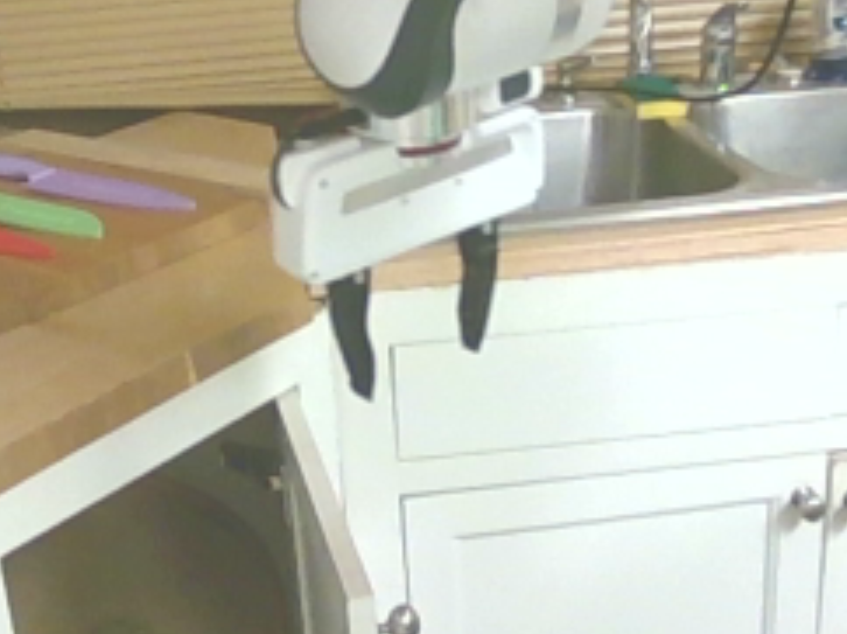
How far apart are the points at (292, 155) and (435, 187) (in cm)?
10.6
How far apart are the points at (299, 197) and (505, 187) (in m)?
0.162
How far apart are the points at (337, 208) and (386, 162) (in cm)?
4.2
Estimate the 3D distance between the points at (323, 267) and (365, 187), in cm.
5.5
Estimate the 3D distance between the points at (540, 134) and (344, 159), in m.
0.154
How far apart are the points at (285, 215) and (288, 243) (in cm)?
1.7
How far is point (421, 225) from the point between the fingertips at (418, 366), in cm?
11.2
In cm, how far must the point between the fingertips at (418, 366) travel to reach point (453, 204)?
12.0
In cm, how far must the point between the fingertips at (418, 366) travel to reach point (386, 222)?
12.7
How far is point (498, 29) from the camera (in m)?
0.693
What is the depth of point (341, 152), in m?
0.818
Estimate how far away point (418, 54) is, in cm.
66.3
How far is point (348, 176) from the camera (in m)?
0.821
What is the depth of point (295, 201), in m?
0.812
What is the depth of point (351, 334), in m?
0.886
